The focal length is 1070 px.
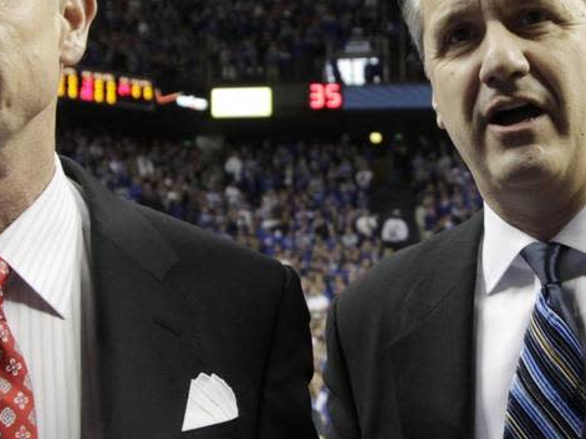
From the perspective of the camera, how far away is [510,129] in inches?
77.6

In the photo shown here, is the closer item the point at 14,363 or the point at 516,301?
the point at 14,363

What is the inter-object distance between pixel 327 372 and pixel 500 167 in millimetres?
600

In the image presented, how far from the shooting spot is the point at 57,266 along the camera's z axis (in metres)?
1.83

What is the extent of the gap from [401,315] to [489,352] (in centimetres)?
20

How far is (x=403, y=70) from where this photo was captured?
24.6 metres

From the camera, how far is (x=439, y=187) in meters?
23.1

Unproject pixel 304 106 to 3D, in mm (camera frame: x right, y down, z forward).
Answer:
(271, -2536, 24131)

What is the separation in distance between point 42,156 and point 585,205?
0.99 metres

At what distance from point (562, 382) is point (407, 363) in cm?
32

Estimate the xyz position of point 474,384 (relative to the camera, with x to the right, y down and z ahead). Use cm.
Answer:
(33, 30, 193)

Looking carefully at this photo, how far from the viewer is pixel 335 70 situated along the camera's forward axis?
24374 mm

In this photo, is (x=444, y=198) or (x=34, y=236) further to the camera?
(x=444, y=198)

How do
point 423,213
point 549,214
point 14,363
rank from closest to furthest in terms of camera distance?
point 14,363, point 549,214, point 423,213

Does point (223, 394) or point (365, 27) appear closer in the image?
point (223, 394)

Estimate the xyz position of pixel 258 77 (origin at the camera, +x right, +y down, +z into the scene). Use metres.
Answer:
(-0.76, -3.19, 24.33)

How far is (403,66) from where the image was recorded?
80.9ft

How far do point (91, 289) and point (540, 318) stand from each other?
2.59 ft

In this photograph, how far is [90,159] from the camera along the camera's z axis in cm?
2269

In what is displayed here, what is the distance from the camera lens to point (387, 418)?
6.48 feet

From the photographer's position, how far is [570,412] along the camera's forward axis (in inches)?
69.7

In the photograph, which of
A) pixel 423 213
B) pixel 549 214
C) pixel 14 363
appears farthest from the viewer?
pixel 423 213

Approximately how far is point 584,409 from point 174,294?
73 cm
